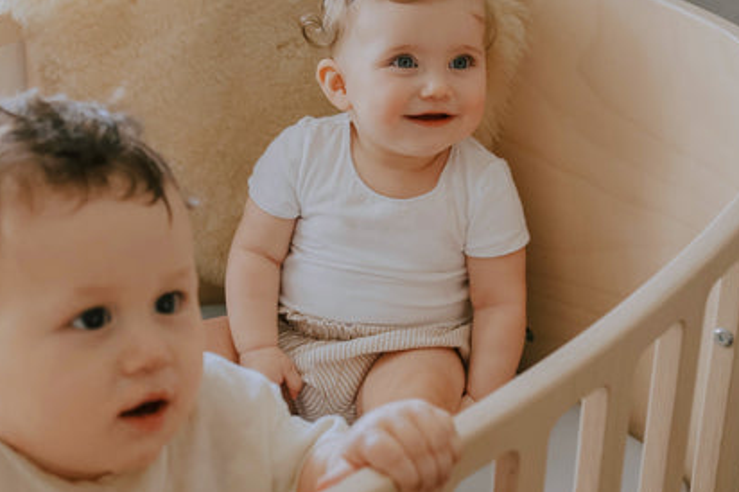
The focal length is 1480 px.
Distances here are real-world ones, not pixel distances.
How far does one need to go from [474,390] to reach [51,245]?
64 centimetres

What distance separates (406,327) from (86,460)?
22.1 inches

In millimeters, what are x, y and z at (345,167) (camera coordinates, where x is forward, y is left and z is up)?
(1402, 23, 74)

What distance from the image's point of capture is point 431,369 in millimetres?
1350

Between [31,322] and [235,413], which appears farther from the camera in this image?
[235,413]

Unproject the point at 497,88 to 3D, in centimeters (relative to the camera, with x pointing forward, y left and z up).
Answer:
(145, -13, 15)

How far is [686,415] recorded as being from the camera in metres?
0.99

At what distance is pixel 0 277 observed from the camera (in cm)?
81

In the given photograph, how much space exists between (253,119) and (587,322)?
15.3 inches

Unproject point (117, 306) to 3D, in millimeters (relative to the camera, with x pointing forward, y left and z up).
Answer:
(821, 140, -33)

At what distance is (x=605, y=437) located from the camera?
0.90 meters

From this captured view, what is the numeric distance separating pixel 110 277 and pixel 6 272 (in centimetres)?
6

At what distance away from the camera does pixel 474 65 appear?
1352mm

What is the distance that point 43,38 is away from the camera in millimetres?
1327

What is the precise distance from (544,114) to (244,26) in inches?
12.1

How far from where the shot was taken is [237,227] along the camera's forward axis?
1.49 metres

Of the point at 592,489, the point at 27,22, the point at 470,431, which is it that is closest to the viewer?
the point at 470,431

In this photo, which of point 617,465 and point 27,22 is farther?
point 27,22

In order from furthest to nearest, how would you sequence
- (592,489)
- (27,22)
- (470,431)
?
(27,22), (592,489), (470,431)

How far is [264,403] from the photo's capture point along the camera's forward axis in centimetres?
99

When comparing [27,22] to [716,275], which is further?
[27,22]

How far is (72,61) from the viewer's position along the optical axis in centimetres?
134

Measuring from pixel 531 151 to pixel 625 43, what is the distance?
16cm
